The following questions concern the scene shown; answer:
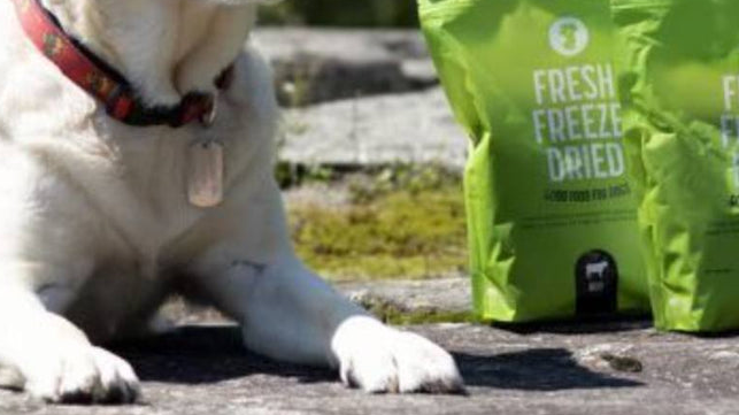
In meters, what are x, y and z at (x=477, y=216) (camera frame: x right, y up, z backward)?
(0.21, -0.02, -4.50)

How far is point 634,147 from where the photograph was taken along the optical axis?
14.3 ft

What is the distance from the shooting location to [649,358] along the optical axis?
4.09m

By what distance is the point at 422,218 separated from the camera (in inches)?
242

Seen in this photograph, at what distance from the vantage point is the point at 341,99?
25.9 ft

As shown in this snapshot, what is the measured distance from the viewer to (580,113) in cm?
452

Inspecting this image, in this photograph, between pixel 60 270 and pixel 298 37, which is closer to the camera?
pixel 60 270

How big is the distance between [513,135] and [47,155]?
3.02ft

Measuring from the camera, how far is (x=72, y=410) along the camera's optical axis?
140 inches

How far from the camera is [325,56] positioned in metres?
8.23

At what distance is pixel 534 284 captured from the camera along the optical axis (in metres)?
4.51

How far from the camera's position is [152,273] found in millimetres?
4366

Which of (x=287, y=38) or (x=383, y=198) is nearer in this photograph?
(x=383, y=198)

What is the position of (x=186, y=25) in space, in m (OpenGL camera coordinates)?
(-0.34, 0.34, -4.21)

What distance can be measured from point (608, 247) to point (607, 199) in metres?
0.10

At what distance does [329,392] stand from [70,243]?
730 millimetres

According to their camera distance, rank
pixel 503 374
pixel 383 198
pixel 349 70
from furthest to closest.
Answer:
1. pixel 349 70
2. pixel 383 198
3. pixel 503 374

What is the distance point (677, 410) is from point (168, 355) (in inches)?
44.7

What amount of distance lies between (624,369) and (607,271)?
1.91 ft

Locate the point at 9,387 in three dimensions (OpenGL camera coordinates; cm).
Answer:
(-60, -30, -382)

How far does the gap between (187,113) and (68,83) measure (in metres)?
0.23

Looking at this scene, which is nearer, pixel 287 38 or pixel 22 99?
pixel 22 99

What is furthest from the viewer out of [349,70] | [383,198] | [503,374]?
[349,70]
